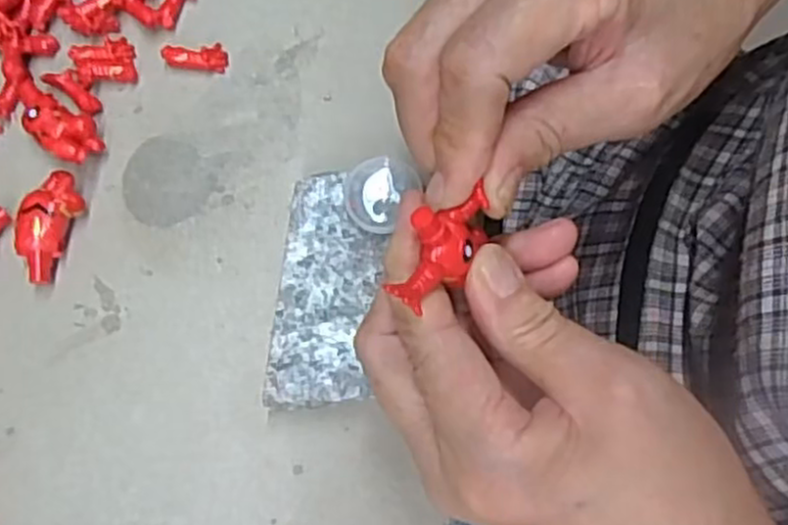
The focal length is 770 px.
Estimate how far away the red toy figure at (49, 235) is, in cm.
27.6
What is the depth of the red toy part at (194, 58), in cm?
29.3
